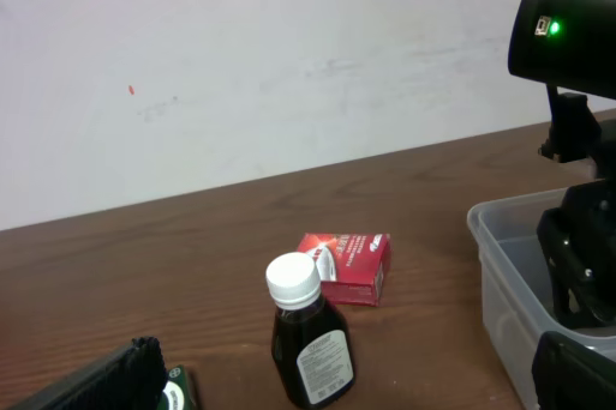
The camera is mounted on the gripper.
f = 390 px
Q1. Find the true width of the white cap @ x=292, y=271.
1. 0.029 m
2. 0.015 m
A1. 1

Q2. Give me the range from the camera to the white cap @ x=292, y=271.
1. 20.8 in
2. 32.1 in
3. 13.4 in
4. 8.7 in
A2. 4

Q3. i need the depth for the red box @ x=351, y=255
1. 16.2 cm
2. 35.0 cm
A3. 2

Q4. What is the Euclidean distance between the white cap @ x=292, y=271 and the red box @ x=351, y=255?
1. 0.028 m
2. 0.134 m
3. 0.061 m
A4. 2

